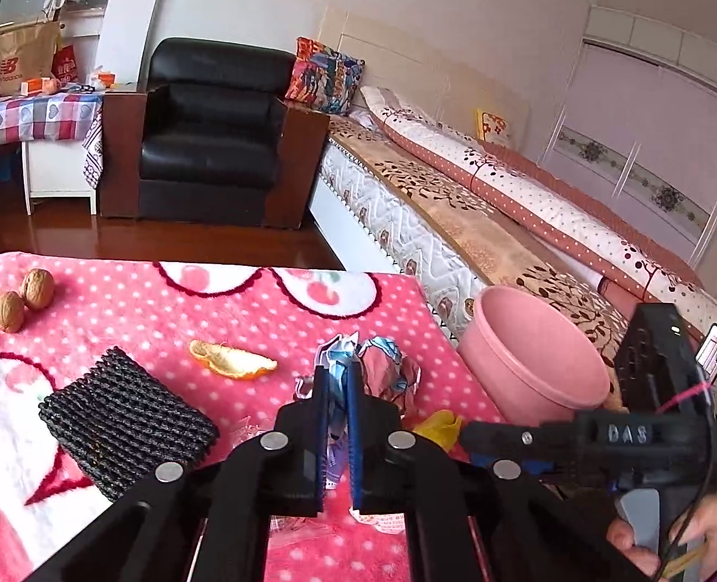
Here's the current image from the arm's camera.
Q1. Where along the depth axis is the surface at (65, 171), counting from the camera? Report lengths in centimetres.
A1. 93.5 cm

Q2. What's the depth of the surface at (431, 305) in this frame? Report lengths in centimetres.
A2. 78.9 cm

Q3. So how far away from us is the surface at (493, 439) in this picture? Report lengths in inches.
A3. 6.4 in

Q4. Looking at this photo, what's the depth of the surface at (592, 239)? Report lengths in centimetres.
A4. 64.8 cm

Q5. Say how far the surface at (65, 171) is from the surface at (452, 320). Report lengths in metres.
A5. 1.510 m

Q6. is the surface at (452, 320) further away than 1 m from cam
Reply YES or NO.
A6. NO

